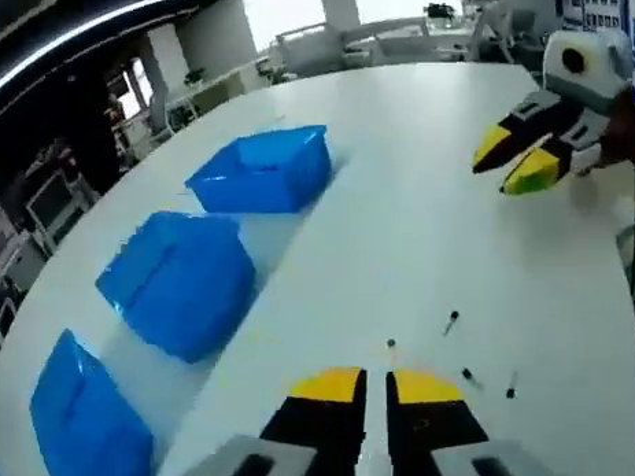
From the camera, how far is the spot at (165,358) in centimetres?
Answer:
approx. 21.8cm
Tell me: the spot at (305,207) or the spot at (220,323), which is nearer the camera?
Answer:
the spot at (220,323)
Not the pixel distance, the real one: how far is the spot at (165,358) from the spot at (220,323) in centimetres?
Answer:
approx. 6.9cm
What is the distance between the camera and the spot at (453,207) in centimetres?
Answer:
approx. 24.5cm
